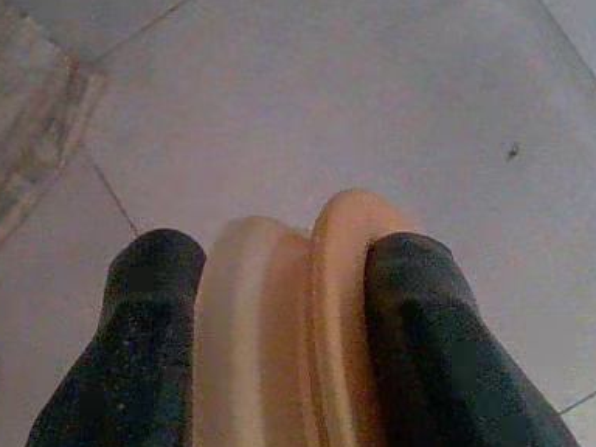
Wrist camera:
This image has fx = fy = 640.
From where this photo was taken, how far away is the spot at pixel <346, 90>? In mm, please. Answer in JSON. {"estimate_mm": 690}
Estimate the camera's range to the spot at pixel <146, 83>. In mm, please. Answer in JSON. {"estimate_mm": 691}
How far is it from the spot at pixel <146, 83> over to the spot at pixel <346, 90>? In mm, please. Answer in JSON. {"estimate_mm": 218}
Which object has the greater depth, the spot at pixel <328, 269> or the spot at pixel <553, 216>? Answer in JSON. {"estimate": "spot at pixel <553, 216>"}
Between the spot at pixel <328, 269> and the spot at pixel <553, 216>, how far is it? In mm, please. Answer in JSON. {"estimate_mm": 636}
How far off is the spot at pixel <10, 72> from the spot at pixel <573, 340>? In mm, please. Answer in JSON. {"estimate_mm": 663}
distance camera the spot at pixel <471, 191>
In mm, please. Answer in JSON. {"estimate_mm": 679}
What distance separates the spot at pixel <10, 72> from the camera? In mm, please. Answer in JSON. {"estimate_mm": 684}
